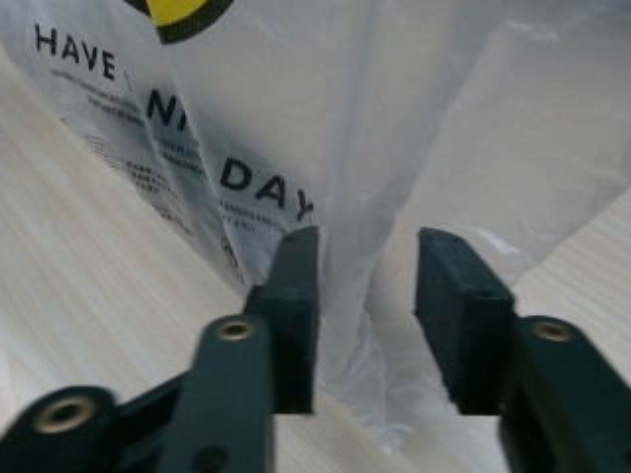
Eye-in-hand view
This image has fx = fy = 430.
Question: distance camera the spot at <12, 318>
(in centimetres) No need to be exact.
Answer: 24

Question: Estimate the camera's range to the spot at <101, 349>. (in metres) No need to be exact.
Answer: 0.23

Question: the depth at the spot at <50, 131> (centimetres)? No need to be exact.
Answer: 34

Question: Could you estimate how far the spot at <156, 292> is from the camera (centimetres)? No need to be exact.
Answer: 25

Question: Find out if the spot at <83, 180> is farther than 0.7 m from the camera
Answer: No

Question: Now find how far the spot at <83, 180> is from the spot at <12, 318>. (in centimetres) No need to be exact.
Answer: 10

